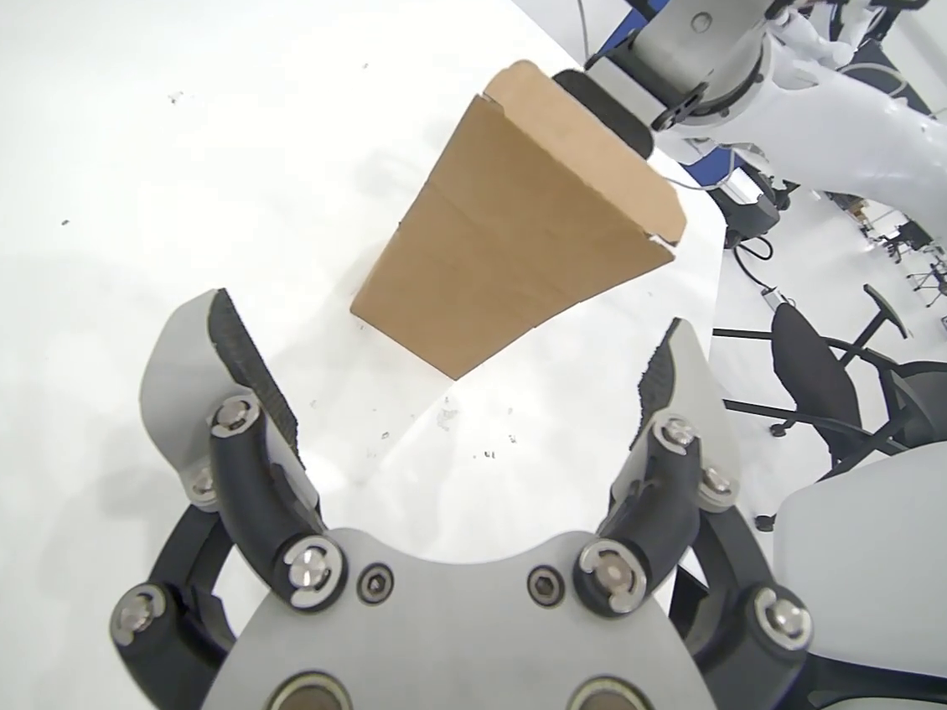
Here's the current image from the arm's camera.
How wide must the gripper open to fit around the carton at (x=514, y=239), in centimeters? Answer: 7.8 centimeters
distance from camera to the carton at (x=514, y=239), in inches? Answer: 5.9 inches
